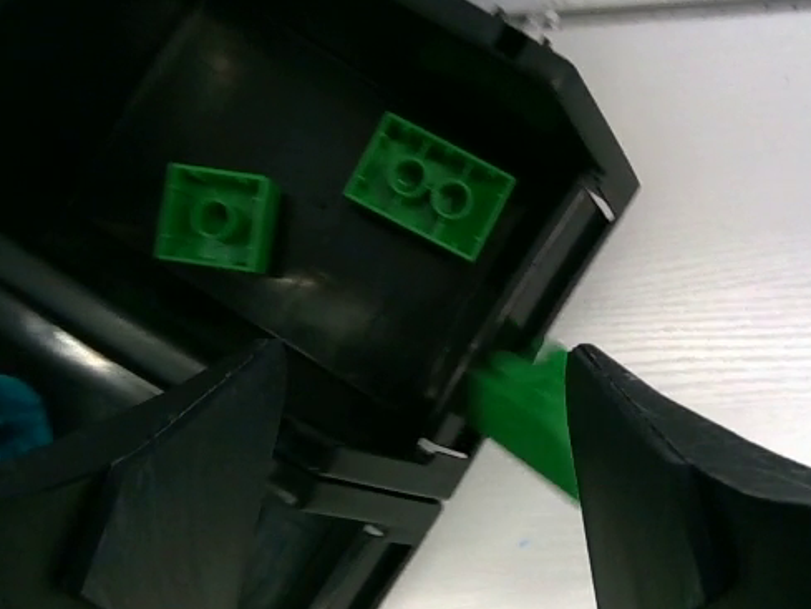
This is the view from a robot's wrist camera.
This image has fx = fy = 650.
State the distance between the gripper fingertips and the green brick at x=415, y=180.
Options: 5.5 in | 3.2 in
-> 3.2 in
